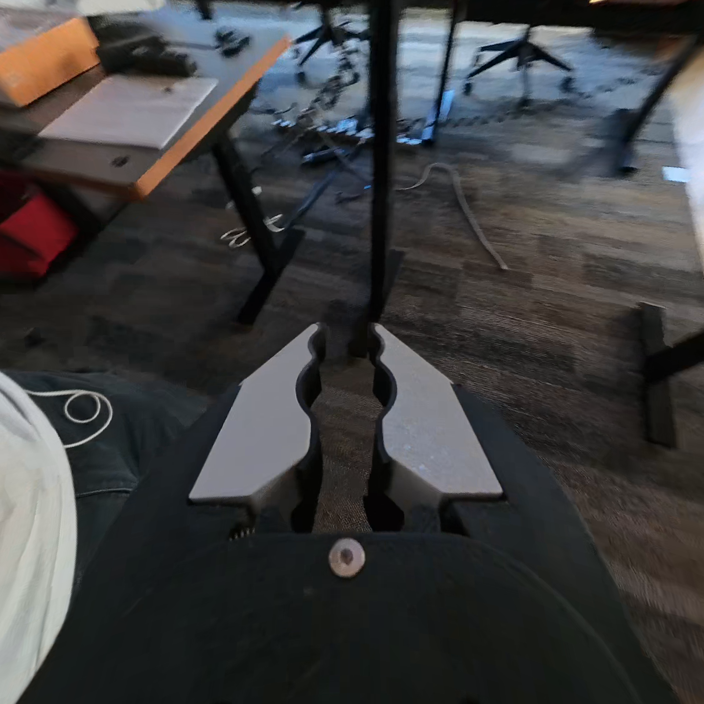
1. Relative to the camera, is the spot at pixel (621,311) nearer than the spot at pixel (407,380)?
no
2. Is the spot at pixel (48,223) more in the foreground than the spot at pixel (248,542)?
no
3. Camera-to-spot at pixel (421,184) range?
158.8 centimeters
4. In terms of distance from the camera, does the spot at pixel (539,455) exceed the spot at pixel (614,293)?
no
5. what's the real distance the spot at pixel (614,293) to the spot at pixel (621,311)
9.0 centimeters
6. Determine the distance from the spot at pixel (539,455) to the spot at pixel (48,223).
225.8 centimeters
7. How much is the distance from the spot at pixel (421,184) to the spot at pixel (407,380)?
178.2 centimeters
